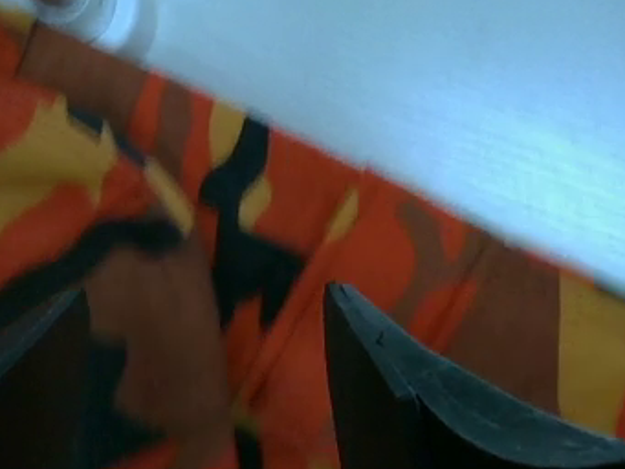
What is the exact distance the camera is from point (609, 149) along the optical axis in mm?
303

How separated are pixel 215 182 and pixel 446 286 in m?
0.104

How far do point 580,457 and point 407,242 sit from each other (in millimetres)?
234

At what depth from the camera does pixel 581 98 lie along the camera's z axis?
0.305 meters

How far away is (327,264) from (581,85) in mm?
127

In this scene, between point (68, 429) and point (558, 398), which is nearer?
point (68, 429)

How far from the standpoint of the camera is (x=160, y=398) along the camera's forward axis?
0.264 m

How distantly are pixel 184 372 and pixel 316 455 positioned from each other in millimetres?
70

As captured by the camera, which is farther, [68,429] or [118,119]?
[118,119]

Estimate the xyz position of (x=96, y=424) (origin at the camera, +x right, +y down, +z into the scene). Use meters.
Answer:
(-0.078, 0.068, 0.255)

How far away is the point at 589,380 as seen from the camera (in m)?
0.294

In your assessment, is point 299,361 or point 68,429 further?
point 299,361

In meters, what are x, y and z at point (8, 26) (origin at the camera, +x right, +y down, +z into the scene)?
(-0.139, -0.096, 0.316)

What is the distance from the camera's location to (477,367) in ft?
0.971

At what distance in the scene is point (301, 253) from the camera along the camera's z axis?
30.4cm

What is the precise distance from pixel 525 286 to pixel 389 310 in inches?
2.12

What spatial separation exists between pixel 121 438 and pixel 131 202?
0.297 feet

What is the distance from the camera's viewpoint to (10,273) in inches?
11.20

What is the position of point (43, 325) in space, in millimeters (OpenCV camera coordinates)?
(-45, 15, 117)

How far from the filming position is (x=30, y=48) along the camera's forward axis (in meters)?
0.308

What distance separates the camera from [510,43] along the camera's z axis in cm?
30.9
